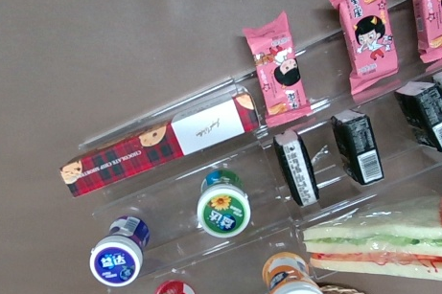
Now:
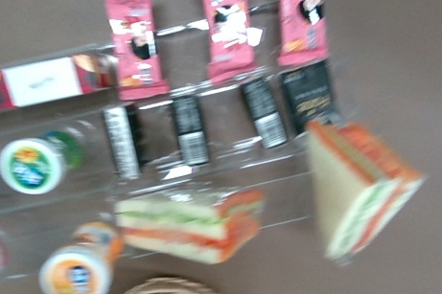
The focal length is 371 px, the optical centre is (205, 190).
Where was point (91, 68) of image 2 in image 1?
[252, 106]
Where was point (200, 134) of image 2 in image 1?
[375, 151]
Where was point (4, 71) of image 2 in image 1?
[172, 124]
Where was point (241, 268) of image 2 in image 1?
hidden
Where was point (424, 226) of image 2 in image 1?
out of view
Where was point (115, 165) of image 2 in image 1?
[297, 195]
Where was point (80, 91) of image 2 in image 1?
[243, 130]
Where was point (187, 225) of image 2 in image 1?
[409, 246]
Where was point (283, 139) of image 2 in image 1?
out of view
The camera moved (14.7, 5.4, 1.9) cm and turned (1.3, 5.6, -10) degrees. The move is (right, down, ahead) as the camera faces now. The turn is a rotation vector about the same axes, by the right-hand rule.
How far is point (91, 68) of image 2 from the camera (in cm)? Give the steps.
Same point in image 1: (252, 106)
Lens distortion: small
Without the rotation = (252, 106) rotated by (-1.3, -5.6, 10) degrees = (228, 122)
Disparity in x = 228 - 91 = 137 px
Pixels from centre = 228 - 205 = 23 px
Depth = (focal length * move right - pixels from centre * move ahead) / disparity = (371 * 14.7 - 23 * 1.9) / 137 = (5453.7 - 43.7) / 137 = 5410 / 137 = 39.5 cm
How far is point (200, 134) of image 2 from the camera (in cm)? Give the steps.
Same point in image 1: (375, 151)
Lens distortion: small
Without the rotation = (375, 151) rotated by (-1.3, -5.6, 10) degrees = (336, 187)
Disparity in x = 336 - 200 = 136 px
Pixels from centre = 336 - 205 = 131 px
Depth = (focal length * move right - pixels from centre * move ahead) / disparity = (371 * 14.7 - 131 * 1.9) / 136 = (5453.7 - 248.9) / 136 = 5204.8 / 136 = 38.3 cm
